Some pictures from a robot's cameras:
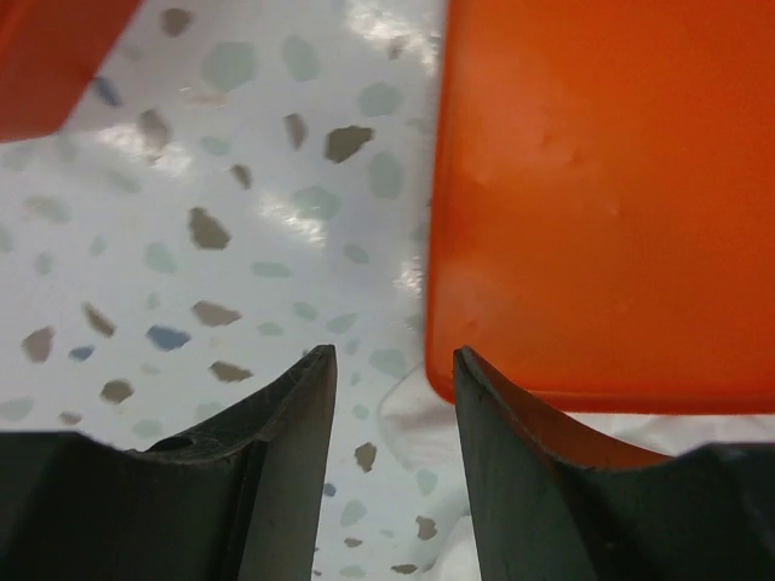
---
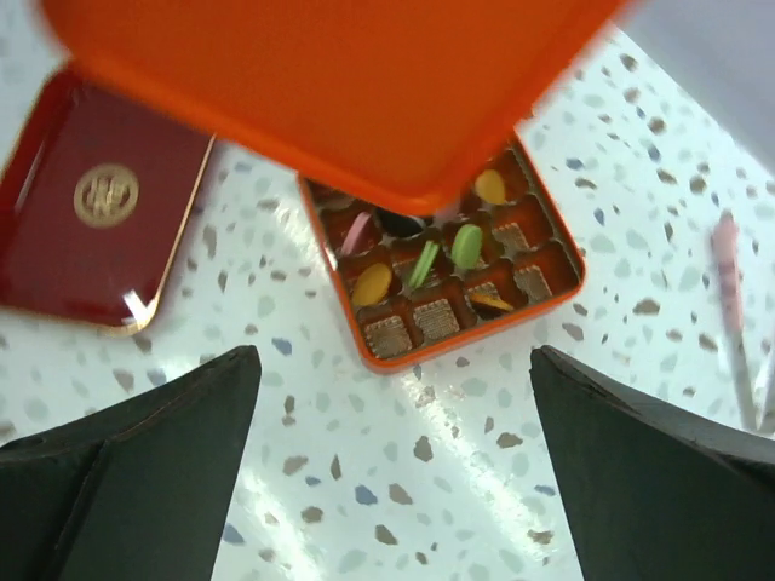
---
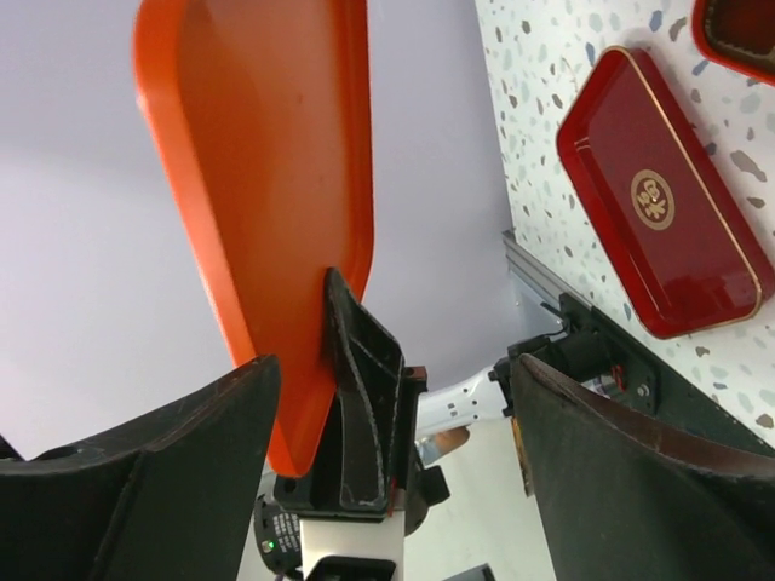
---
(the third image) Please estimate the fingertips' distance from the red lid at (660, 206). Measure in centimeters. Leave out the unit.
37

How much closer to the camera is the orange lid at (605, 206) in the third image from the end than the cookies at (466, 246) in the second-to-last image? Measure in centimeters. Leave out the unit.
18

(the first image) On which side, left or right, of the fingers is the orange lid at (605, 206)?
right

